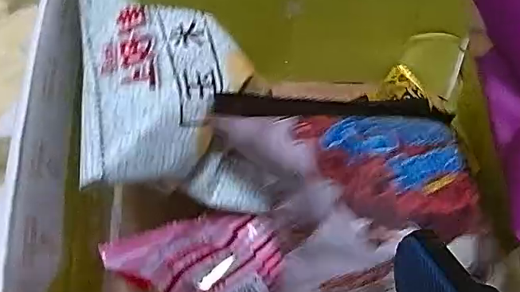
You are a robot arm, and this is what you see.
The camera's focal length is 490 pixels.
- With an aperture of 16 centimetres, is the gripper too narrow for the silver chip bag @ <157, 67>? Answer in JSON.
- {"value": false}
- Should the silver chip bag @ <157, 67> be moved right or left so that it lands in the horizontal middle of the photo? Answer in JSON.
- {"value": "right"}
